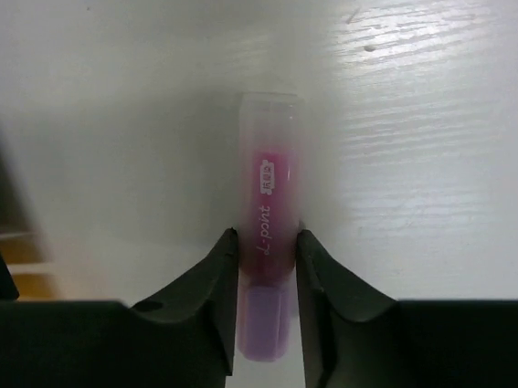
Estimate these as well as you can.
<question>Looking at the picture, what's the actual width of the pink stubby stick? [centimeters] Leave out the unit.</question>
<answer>2.2</answer>
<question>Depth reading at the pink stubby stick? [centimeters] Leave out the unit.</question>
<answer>12.6</answer>
